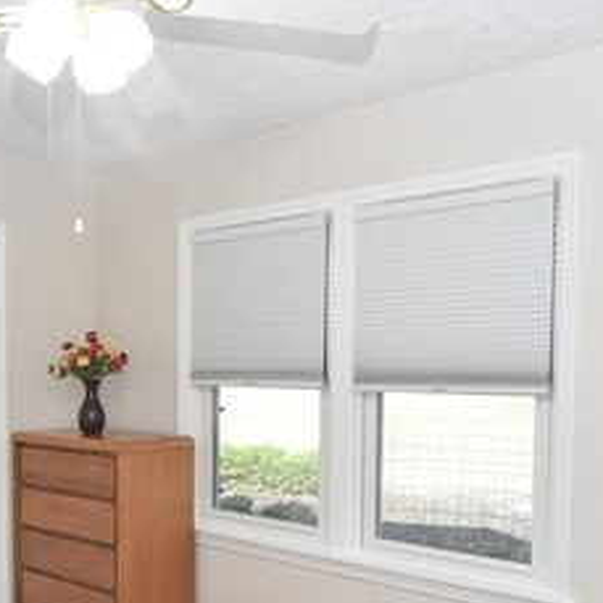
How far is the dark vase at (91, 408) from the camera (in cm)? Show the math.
Edges: (92, 379), (92, 438)
Physical size ~ 26.7 cm
Size in the image = 438 - 379 = 59 px
Focal length ~ 810 px
Distance from the camera = focal length * physical size / size in the image = 810 * 26.7 / 59 = 366.6 cm
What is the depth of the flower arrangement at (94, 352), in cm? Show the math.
Edges: (57, 356), (129, 362)
Physical size ~ 32.7 cm
Size in the image = sqrt((129 - 57)**2 + (362 - 356)**2) = 72 px
Distance from the camera = focal length * physical size / size in the image = 810 * 32.7 / 72 = 367.9 cm
